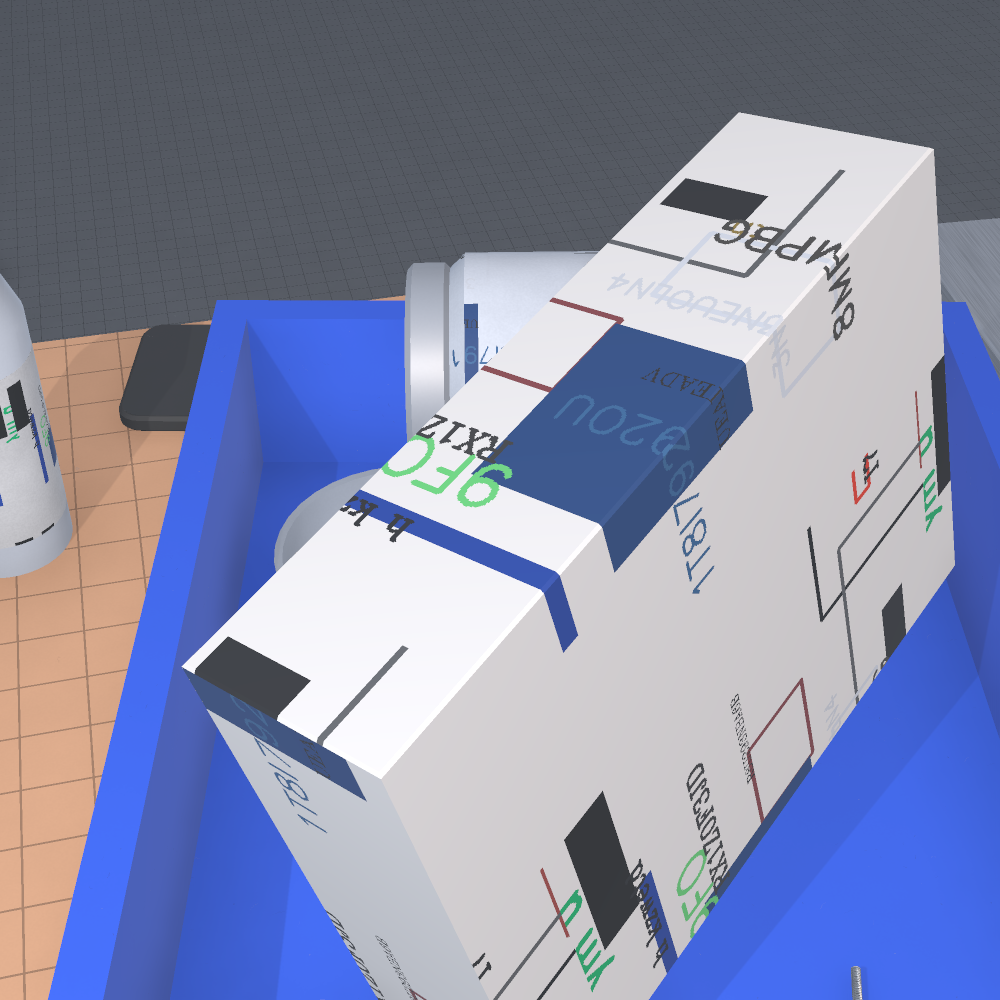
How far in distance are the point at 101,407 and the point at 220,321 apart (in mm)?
110

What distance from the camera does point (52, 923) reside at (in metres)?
0.48

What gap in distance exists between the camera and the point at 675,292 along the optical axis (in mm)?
378

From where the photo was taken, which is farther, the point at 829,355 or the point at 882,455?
the point at 882,455

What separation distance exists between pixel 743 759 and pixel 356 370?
0.27m

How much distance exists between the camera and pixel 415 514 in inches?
13.53

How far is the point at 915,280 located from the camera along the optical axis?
16.23 inches

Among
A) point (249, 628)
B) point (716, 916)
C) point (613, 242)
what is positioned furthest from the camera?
point (716, 916)

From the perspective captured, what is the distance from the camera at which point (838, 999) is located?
0.46 meters

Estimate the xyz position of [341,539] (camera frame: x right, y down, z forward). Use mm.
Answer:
(-35, 9, 343)

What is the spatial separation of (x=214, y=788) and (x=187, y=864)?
38 millimetres

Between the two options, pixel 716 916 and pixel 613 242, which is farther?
pixel 716 916

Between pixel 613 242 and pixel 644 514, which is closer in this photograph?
pixel 644 514

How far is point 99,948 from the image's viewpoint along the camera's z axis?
0.39m

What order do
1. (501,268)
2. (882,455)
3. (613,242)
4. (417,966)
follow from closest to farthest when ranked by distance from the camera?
(417,966) < (613,242) < (882,455) < (501,268)

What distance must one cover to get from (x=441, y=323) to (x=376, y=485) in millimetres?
172

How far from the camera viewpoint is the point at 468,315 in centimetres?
51.3

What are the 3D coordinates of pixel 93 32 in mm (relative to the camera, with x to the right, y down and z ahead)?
(-767, -882, 2927)

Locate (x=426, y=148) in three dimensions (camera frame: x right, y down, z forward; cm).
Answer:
(-12.2, -58.5, 258.2)

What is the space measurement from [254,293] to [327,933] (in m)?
1.84

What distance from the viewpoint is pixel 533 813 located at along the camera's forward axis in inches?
13.49

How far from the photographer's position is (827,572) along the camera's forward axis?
426mm

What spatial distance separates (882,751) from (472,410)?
0.806ft
